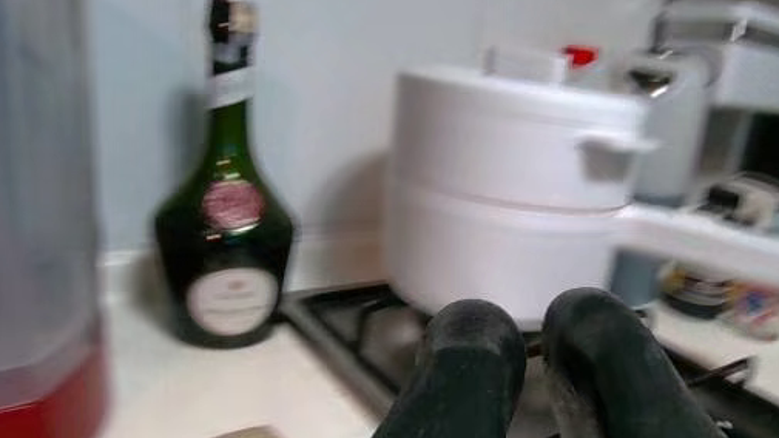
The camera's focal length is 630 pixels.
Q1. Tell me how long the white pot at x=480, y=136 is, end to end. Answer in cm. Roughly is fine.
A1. It comes to about 18 cm.

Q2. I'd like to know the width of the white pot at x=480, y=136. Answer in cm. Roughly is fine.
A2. 8 cm

